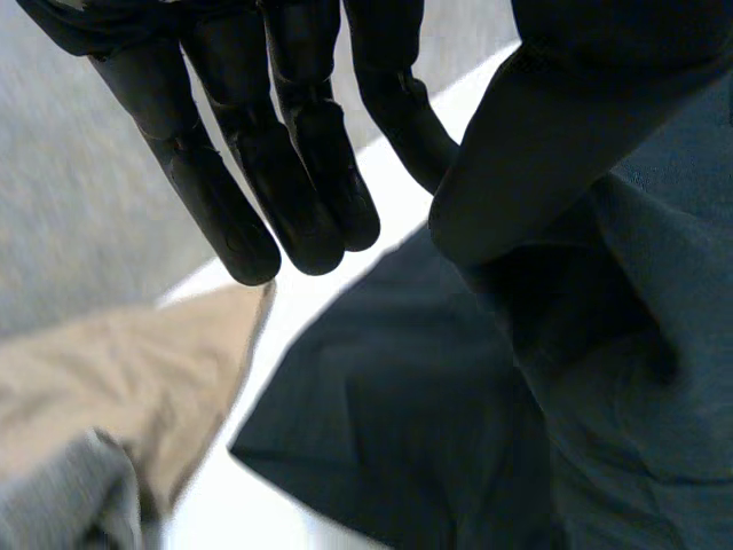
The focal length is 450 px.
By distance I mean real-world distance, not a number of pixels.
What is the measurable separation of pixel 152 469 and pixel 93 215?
0.390 m

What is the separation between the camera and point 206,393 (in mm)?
406

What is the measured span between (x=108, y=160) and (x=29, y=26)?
15.8 cm

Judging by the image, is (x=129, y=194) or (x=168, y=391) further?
(x=129, y=194)

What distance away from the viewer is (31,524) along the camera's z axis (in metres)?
0.257

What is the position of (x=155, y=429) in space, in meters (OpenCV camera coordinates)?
(-0.177, 0.126, 0.373)

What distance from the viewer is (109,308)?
63.6 cm

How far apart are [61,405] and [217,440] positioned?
5.85 inches

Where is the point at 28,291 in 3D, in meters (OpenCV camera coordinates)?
(-0.438, 0.017, 0.575)

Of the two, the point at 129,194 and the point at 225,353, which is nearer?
the point at 225,353

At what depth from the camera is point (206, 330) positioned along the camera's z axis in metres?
0.450

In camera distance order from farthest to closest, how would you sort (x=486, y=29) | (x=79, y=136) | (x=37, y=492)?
1. (x=486, y=29)
2. (x=79, y=136)
3. (x=37, y=492)

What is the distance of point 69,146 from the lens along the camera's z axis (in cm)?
55.6

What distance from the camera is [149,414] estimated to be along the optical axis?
1.250ft

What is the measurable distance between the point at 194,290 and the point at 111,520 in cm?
39.1

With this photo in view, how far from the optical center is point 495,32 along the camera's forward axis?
884mm

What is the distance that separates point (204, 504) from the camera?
333 mm
